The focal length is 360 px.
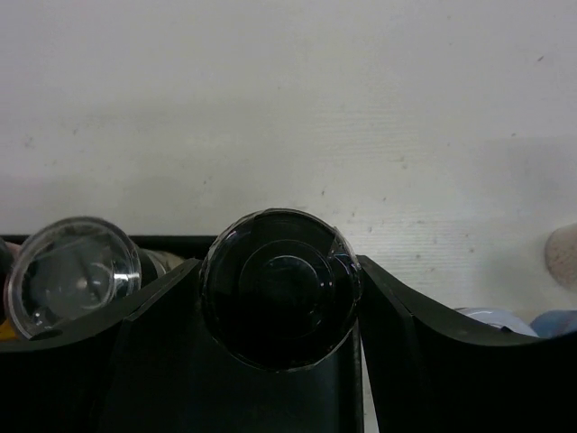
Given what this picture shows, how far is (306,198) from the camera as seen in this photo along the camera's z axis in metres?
0.31

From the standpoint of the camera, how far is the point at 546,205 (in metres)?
0.30

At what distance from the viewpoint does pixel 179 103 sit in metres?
0.33

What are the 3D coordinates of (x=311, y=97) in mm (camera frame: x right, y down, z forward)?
(20, -114, 332)

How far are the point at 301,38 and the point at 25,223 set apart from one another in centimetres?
30.6

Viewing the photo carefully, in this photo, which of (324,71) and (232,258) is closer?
(232,258)

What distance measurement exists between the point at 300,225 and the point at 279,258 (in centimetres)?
1.5

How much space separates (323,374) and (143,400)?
0.20 meters

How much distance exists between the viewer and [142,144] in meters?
0.32

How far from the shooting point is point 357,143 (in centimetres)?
31.9

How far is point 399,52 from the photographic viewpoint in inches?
13.58

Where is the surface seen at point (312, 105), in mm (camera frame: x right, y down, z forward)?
(21, -106, 330)

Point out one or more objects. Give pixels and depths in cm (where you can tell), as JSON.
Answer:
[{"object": "grey-lidded jar", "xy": [77, 275], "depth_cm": 15.8}, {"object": "black-knobbed bottle", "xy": [280, 287], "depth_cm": 12.0}, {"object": "pale lid", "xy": [491, 317]}]

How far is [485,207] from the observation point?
0.30m

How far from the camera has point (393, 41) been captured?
34.8 cm

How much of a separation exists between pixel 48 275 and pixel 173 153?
181 millimetres

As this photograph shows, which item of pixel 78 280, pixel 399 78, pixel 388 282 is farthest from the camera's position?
pixel 399 78

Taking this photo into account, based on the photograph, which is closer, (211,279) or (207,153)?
(211,279)
